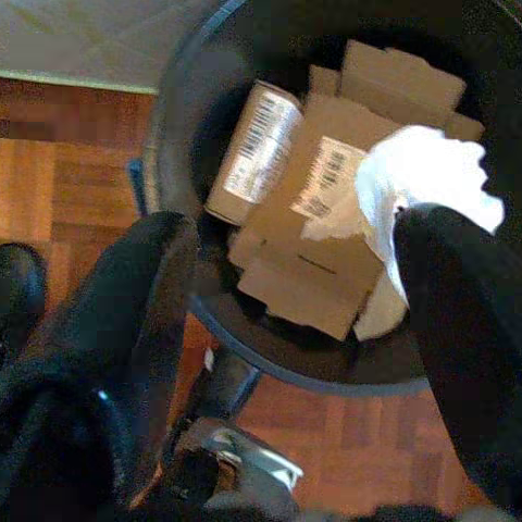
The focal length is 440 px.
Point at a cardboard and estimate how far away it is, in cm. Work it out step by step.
Location: (252, 163)
Edge pixels: (229, 222), (282, 90)
Span in the image = sqrt((282 - 229)^2 + (222 - 90)^2) = 142 px
Physical span: about 12.3 cm
Distance = focal length * physical span / span in the image = 440 * 12.3 / 142 = 38.1 cm
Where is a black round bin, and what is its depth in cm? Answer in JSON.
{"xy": [480, 40], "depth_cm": 31.5}
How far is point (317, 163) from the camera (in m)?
0.374
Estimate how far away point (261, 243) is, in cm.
37.9
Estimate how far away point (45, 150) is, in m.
0.569
